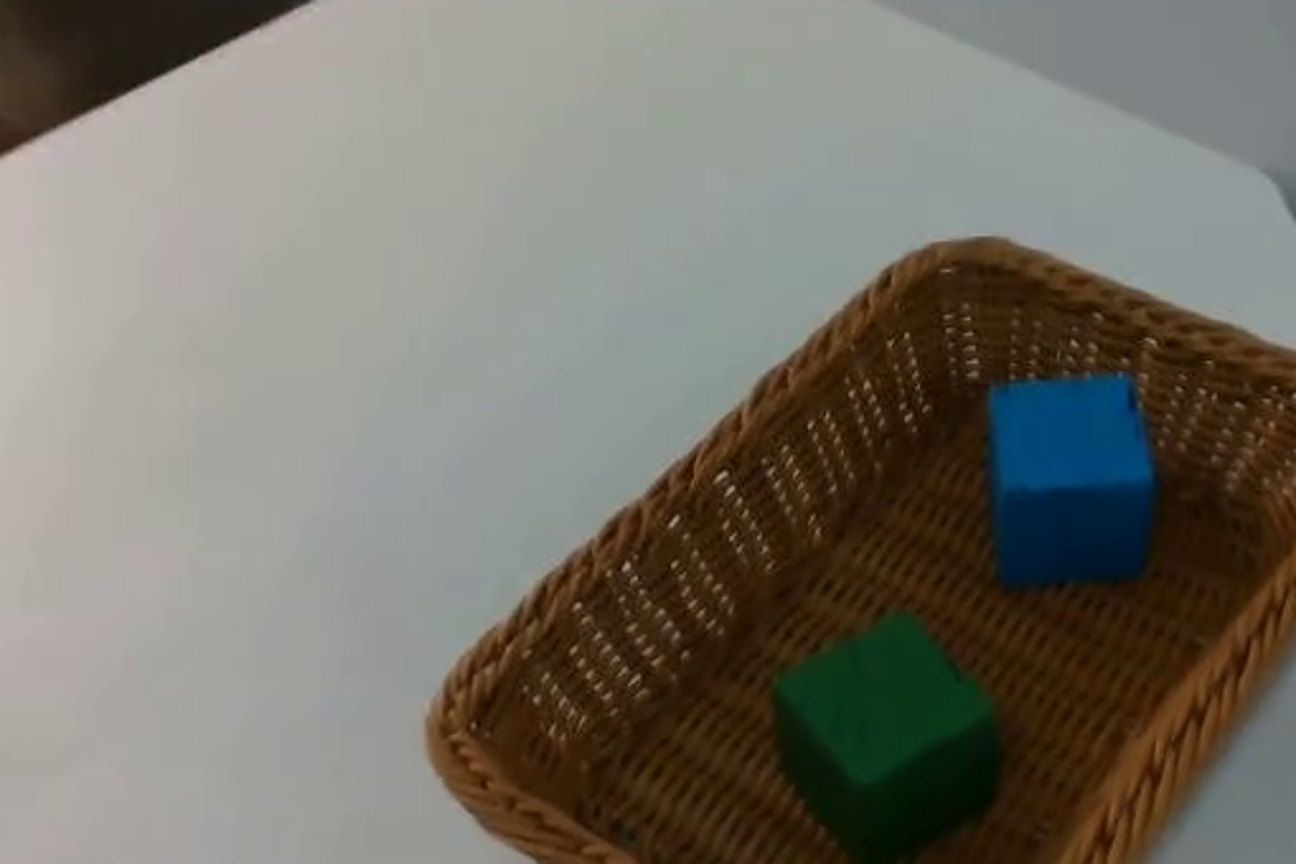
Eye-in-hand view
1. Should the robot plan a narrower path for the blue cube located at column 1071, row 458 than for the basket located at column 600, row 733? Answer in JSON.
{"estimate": "yes"}
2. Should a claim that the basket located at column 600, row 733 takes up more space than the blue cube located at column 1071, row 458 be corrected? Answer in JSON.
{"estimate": "no"}
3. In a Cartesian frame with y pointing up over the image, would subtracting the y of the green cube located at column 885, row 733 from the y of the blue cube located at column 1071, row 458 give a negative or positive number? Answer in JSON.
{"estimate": "positive"}
